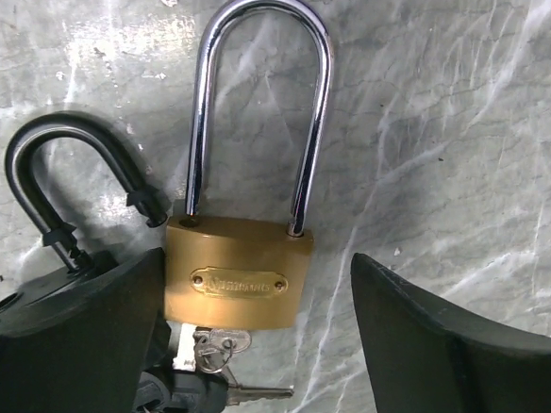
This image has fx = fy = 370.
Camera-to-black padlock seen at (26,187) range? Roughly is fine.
13 centimeters
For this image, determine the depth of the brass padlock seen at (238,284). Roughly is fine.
14 centimeters
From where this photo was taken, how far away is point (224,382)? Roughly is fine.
19 centimeters
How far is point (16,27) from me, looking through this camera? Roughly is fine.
12 centimeters
